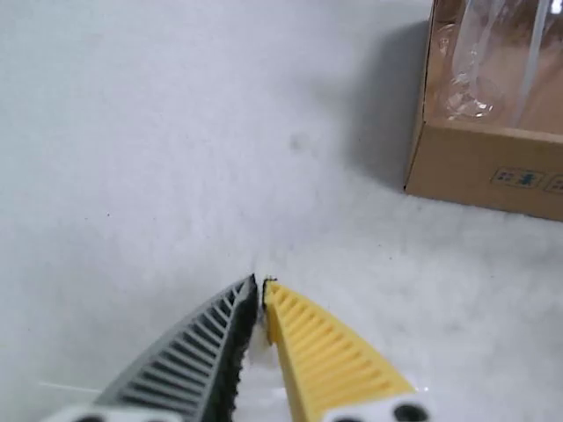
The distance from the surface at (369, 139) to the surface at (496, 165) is 7 centimeters.
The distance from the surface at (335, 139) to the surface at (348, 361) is 15 centimeters.
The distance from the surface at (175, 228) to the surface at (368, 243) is 10 centimeters.
